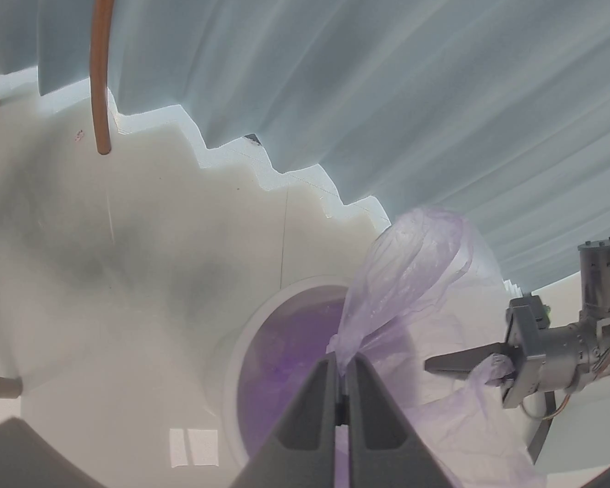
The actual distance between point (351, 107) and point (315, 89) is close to 7.9 cm.
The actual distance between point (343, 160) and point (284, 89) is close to 23.3 cm.
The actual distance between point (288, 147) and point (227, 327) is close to 37.8 cm.
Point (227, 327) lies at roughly 39.5 cm from the camera.
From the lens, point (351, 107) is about 42.1 cm away.
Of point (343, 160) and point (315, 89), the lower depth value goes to point (315, 89).
